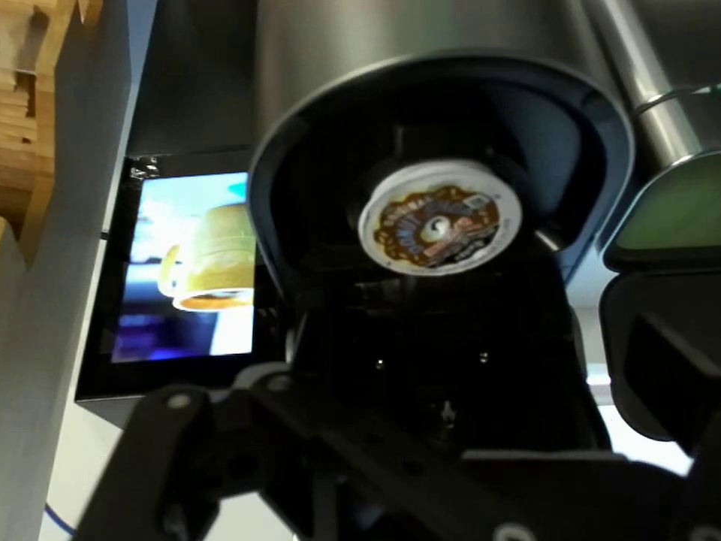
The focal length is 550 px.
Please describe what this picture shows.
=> A close view of a metallic and black coffee machine shows a round pod with a printed lid in front of it, beside a lit screen displaying a yellow mug, with dark gripper parts in the foreground.
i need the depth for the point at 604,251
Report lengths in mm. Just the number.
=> 363
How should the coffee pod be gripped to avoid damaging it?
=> Hold it gently by its rim or sides, without pressing on the lid.
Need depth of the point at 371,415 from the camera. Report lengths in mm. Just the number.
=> 96
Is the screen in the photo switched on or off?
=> Switched on
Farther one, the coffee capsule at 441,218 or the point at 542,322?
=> point at 542,322
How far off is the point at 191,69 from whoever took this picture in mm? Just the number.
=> 308
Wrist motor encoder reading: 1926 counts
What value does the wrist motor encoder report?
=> 1926 counts
